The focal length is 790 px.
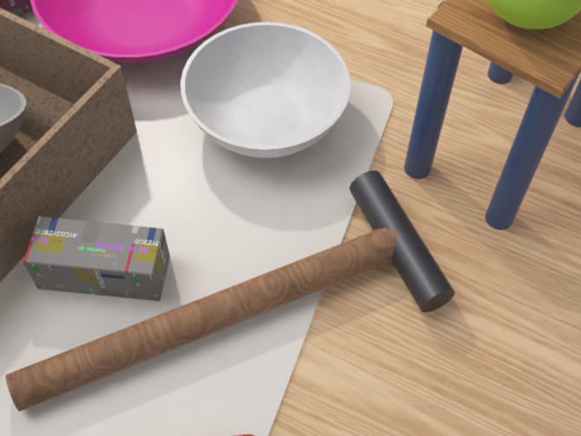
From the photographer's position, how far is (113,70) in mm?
574

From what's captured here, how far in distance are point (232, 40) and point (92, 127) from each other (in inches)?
5.48

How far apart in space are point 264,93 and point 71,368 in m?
0.275

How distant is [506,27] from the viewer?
47.9cm

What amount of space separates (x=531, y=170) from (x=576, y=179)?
4.26 inches

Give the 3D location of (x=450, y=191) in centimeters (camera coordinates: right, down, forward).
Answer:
(12.4, -2.0, 61.2)

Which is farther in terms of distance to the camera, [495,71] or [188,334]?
[495,71]

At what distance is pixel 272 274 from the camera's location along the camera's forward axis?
1.777 ft

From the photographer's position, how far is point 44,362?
50.7cm

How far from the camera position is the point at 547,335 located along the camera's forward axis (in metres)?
0.547

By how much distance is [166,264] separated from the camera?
0.566m

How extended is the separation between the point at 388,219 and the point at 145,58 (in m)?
0.234

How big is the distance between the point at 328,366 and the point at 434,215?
0.147 meters

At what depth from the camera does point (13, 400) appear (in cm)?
49.6

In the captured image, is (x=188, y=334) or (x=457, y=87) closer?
(x=188, y=334)

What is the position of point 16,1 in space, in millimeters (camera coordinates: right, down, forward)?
(-235, -186, 690)

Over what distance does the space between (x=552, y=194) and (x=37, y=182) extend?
382 mm

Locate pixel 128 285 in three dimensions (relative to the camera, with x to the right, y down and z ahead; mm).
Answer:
(-110, 46, 542)

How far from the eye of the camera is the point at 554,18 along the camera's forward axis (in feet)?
1.473

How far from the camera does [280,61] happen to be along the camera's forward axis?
0.657 metres
